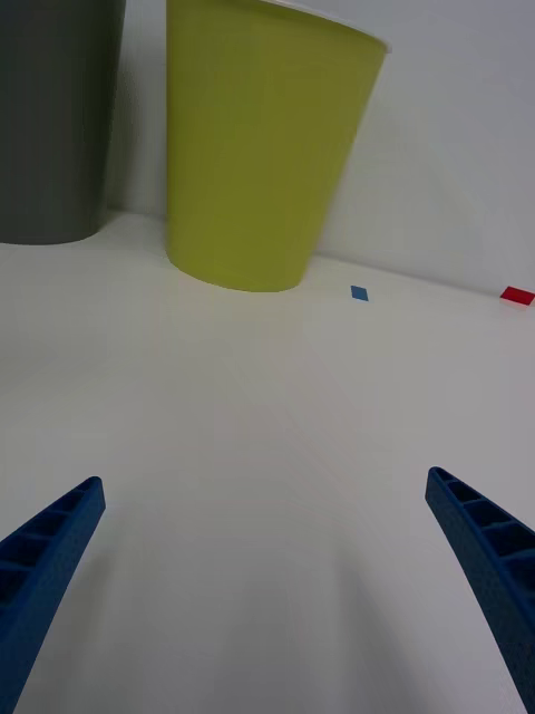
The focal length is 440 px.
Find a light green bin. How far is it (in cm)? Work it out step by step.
Position in the image: (262, 146)
Endpoints: (276, 6), (276, 291)
Size in the image = 291 - 6 = 285 px
Real size ~ 23.6 cm
Distance = focal length * real size / size in the image = 440 * 23.6 / 285 = 36.4 cm
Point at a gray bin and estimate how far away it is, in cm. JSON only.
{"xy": [50, 123], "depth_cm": 37.7}
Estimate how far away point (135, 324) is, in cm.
34.7
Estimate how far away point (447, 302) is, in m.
0.550
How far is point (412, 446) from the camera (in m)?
0.292
